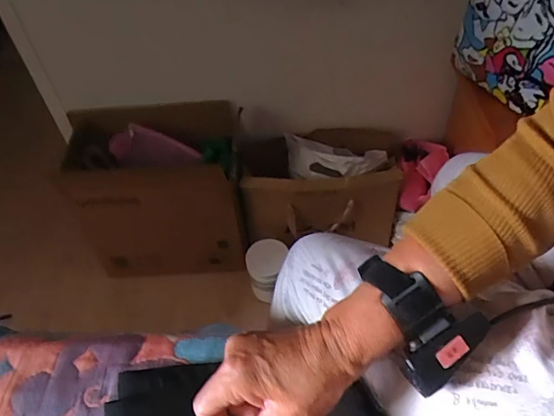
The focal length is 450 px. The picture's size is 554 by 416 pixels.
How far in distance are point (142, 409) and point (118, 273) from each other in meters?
0.797

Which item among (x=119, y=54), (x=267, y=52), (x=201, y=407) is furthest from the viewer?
(x=267, y=52)

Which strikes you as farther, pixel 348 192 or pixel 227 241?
pixel 227 241

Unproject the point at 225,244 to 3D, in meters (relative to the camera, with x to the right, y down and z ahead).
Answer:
(-0.126, 0.088, 1.096)

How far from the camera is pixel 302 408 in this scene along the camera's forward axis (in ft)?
1.016

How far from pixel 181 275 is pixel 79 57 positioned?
0.560m

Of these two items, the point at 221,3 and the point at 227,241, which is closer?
the point at 221,3

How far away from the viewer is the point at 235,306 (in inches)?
47.53

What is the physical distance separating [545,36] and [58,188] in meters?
0.905

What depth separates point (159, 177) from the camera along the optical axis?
0.922m

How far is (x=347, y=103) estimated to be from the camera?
123.2 cm

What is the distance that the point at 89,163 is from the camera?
107.5 centimetres

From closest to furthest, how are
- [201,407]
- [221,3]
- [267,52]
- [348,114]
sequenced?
[201,407], [221,3], [267,52], [348,114]

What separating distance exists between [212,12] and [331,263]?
55.8cm

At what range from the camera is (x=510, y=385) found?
0.327m

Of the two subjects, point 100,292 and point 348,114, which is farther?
point 348,114

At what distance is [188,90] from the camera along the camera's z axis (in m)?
1.161

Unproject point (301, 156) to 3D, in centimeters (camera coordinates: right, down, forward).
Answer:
(5.8, -12.1, 105.2)

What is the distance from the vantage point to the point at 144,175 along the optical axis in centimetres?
91.7

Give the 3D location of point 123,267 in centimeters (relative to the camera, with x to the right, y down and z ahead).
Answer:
(-38.2, 14.8, 112.0)

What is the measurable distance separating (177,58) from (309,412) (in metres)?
0.862

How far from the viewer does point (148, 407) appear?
1.256 feet

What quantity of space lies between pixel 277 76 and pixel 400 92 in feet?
1.161
